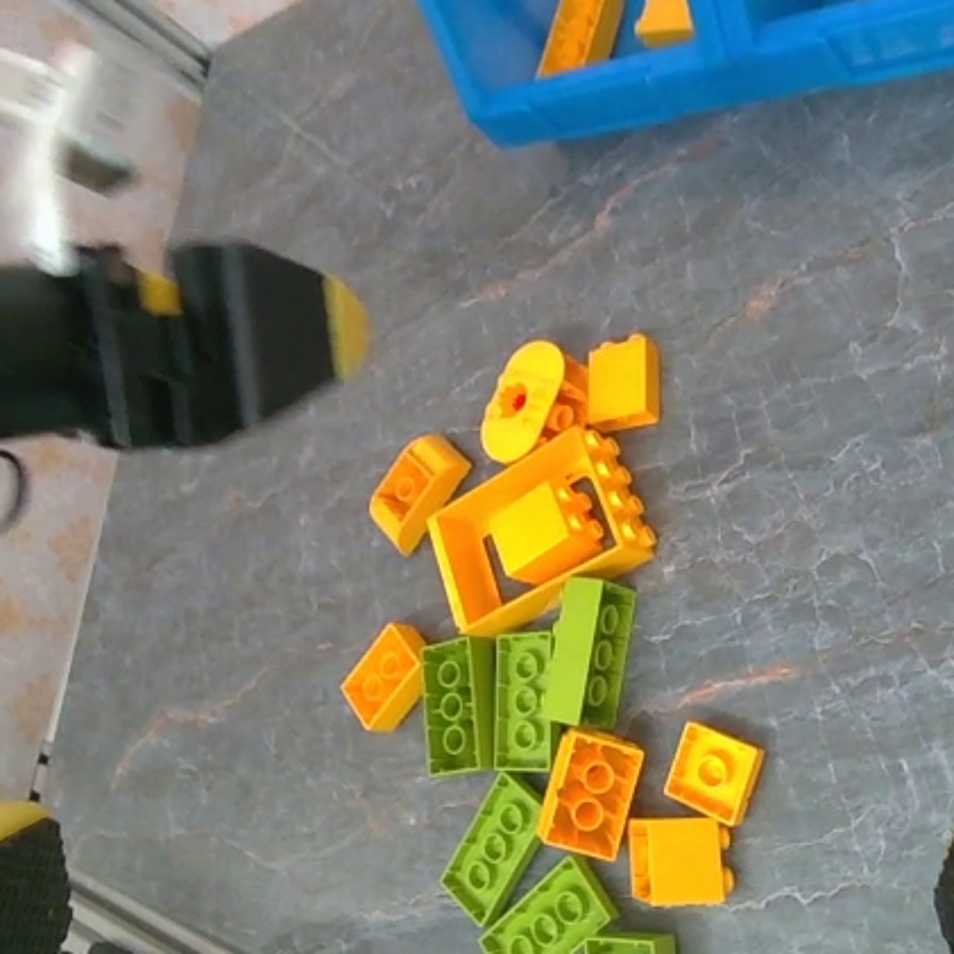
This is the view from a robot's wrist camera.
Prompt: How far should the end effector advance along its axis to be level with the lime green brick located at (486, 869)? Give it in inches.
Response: 8.9 inches

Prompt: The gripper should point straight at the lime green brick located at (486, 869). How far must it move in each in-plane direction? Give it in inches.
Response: 0.2 inches left; 10.0 inches down

